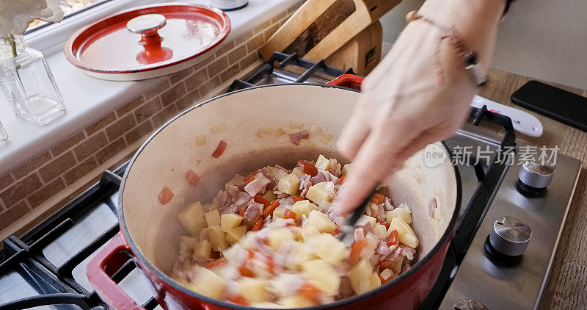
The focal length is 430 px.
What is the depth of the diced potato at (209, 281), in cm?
53.2
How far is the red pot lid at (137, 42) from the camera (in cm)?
99.2
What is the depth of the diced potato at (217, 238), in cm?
70.9
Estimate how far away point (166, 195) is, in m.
0.71
